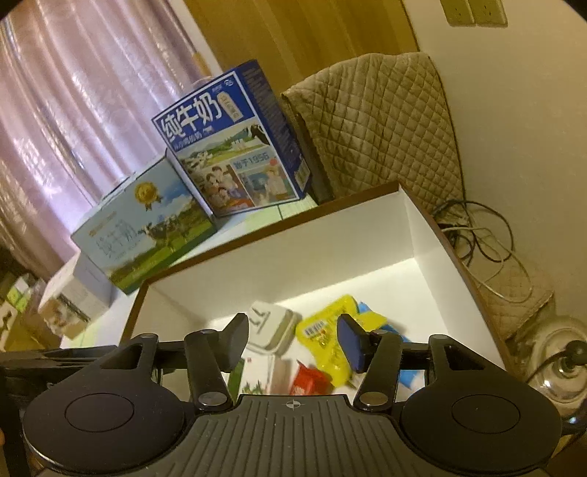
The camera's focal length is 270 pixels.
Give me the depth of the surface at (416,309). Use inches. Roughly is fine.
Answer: ~11 inches.
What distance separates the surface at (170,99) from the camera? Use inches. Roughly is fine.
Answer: ~44 inches.
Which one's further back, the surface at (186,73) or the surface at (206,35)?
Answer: The surface at (186,73).
